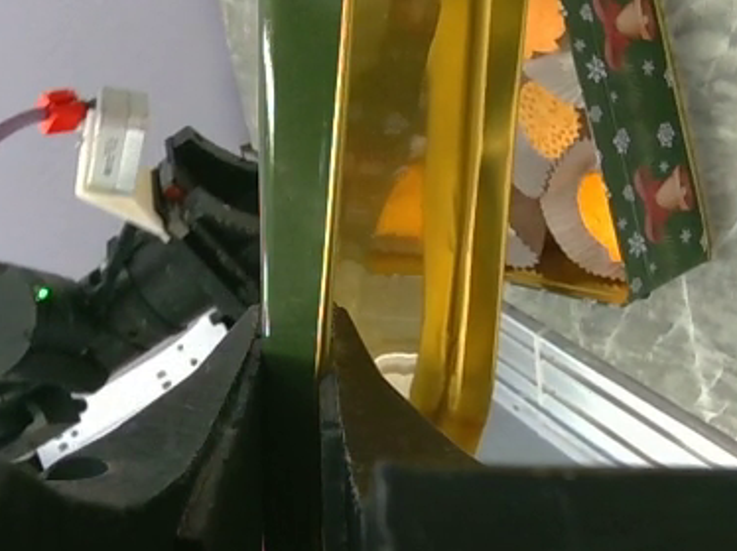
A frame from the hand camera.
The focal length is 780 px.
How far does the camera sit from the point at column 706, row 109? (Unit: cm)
Around 35.1cm

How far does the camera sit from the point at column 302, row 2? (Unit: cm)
Around 9.7cm

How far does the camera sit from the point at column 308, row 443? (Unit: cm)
Around 8.3cm

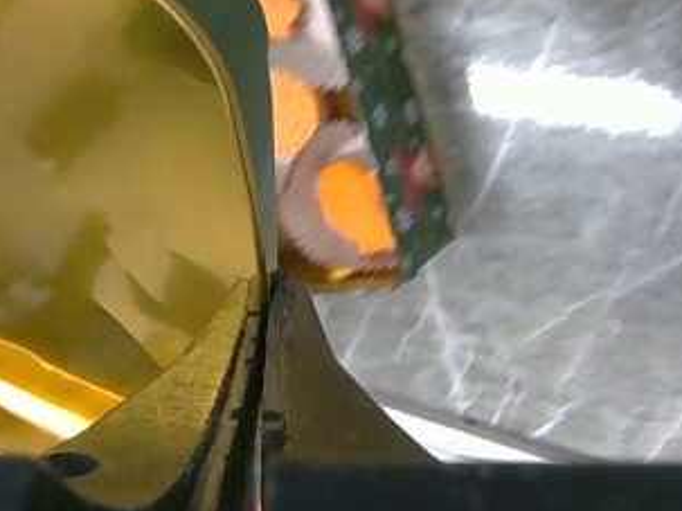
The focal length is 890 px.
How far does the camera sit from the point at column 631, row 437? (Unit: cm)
Around 43.1cm

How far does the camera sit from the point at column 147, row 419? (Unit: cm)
Around 8.9cm

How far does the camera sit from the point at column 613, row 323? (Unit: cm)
Around 41.2cm

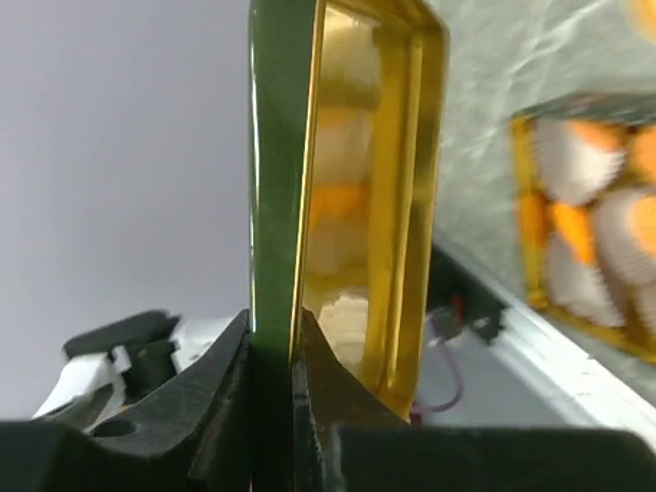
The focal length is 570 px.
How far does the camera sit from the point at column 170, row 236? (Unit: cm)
Around 81.6cm

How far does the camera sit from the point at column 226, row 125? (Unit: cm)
Around 77.3cm

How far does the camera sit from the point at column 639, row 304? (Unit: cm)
Around 41.4cm

